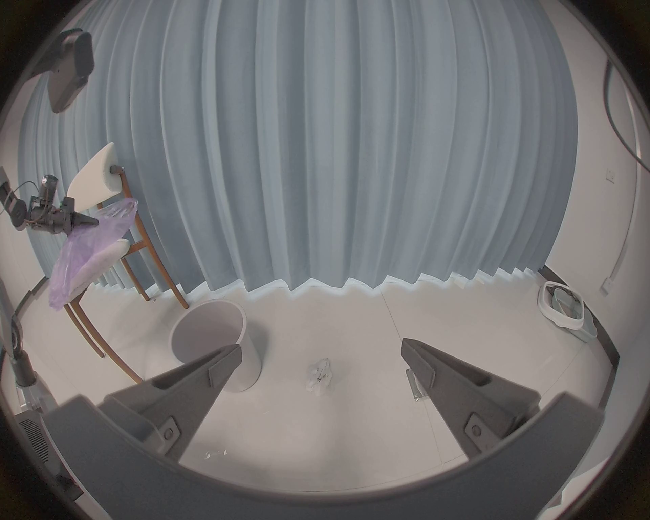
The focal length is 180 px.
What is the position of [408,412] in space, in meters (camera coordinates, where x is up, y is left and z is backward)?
(-0.439, -0.245, -0.375)

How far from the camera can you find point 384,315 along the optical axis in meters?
0.707

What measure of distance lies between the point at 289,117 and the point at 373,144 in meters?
0.284

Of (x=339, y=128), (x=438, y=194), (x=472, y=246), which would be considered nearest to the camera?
(x=339, y=128)

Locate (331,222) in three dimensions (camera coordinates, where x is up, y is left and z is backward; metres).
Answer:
(0.146, -0.028, -0.654)

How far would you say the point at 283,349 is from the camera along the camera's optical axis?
58.7 centimetres

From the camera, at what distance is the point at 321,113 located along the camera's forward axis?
1.485ft

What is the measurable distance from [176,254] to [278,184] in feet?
2.001

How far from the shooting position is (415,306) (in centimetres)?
73.1

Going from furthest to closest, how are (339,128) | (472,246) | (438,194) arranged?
(472,246) → (438,194) → (339,128)

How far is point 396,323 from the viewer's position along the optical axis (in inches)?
26.22

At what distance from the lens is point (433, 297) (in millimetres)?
766

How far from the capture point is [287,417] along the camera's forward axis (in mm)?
391

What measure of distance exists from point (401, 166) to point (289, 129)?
0.389 m

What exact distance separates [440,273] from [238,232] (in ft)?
3.111

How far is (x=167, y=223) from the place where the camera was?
604mm

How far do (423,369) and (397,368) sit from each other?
0.570 meters

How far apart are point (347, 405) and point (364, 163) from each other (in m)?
0.767

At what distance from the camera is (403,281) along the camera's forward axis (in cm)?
86.9

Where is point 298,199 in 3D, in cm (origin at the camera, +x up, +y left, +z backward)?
(22.2, 9.1, -60.9)

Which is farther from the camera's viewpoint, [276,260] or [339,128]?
[276,260]

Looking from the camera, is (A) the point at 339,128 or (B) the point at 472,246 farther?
(B) the point at 472,246

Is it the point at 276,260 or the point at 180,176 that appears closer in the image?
the point at 180,176
